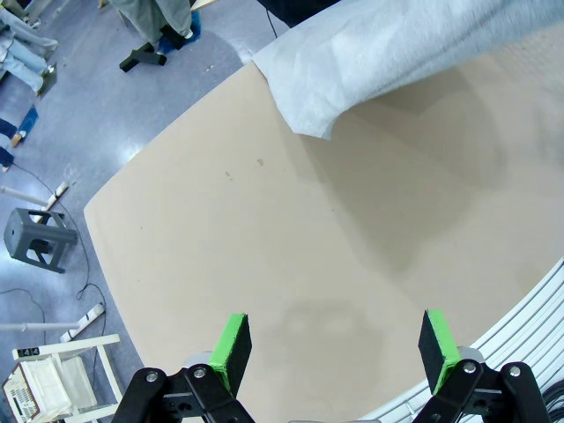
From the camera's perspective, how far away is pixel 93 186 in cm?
174.4

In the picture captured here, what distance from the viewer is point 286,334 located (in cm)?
43.2

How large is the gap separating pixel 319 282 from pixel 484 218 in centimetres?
25.1

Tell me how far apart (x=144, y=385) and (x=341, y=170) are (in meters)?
0.410

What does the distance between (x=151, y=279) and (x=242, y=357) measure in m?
0.450

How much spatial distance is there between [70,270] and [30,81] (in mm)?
1882

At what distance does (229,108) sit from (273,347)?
1.308 ft

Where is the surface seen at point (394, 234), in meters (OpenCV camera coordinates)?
(0.154, 0.026, 0.417)

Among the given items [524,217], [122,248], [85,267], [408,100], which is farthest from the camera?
[85,267]

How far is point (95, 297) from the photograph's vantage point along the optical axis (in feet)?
5.214

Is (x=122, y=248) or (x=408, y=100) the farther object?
(x=122, y=248)

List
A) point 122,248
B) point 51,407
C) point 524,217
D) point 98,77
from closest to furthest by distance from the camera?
point 524,217
point 122,248
point 51,407
point 98,77

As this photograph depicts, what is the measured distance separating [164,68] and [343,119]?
1.732m

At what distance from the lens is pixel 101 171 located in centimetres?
174.4

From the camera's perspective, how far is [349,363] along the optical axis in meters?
0.399

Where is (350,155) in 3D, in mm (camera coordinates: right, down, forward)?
(101, -88, 455)

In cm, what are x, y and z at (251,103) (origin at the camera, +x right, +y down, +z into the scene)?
(-5.1, -19.2, 52.2)

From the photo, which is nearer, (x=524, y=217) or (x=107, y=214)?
(x=524, y=217)

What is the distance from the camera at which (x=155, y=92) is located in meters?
1.743

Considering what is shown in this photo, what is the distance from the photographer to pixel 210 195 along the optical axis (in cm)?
51.0

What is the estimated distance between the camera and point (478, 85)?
41.4 centimetres

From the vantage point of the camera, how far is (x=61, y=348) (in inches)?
46.93
